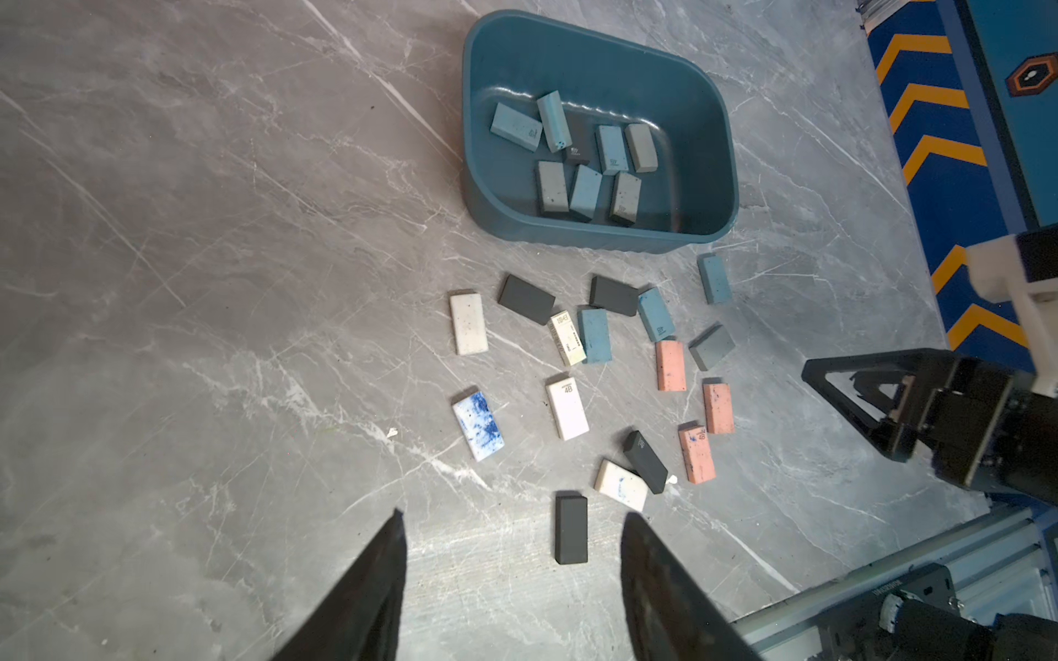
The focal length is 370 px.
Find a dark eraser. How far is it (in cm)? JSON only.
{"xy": [527, 299], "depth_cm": 31.0}
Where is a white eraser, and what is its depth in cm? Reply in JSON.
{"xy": [563, 395], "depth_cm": 30.6}
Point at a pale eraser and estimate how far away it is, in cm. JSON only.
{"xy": [619, 483], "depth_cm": 30.9}
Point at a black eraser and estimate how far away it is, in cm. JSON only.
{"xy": [641, 455], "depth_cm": 31.3}
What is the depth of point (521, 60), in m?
0.318
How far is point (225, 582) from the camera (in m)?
0.229
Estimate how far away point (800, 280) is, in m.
0.430
